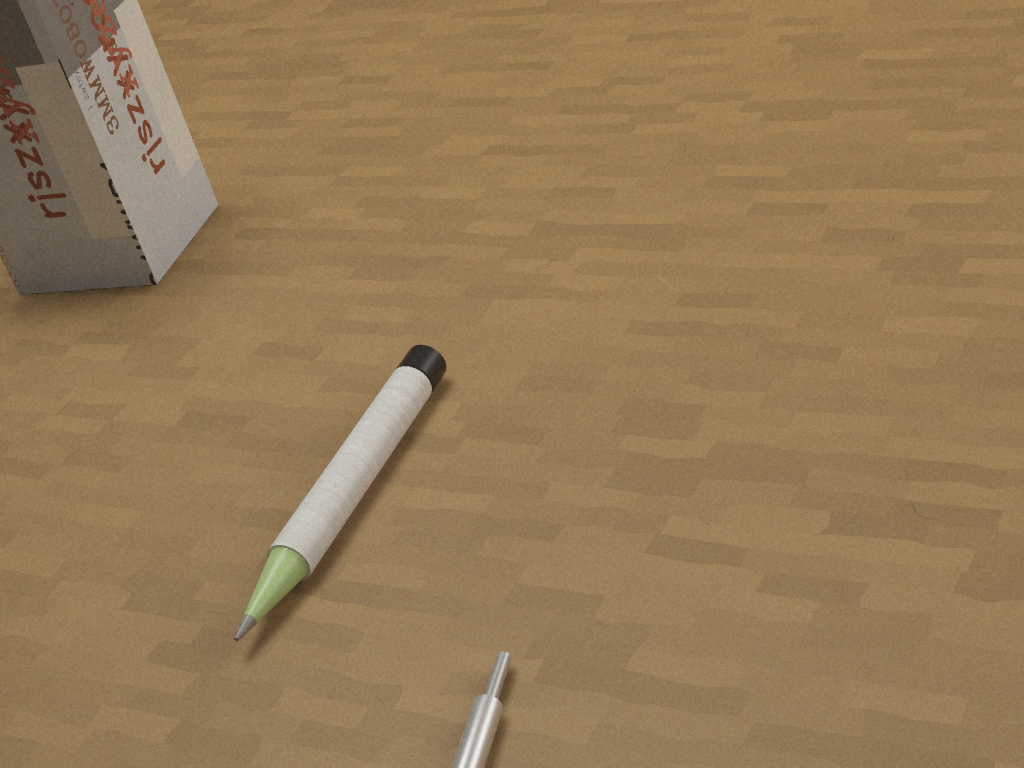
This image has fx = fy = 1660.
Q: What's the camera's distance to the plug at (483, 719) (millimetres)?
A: about 419 mm
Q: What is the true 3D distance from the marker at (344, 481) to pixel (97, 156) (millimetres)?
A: about 211 mm
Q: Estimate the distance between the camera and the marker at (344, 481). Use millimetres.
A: about 509 mm
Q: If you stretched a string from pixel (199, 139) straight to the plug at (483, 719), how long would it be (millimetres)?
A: about 448 mm
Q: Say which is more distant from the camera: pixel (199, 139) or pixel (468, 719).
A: pixel (199, 139)
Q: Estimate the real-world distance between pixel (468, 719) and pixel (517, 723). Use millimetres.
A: about 13 mm
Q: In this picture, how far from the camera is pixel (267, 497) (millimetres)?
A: about 535 mm
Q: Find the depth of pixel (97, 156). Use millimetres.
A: about 645 mm
